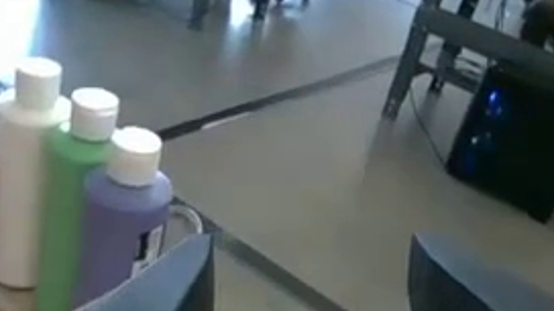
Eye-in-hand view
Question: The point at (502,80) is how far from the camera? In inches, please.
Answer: It's about 100.1 inches away.

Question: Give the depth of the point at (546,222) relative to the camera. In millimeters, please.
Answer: 2644 millimeters.

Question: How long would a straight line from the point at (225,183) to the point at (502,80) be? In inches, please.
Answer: ~45.5 inches

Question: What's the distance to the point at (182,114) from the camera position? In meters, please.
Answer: Somewhere near 2.553 meters.

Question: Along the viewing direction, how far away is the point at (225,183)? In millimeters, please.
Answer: The depth is 2208 millimeters.

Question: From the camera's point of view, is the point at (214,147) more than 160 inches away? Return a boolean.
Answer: False

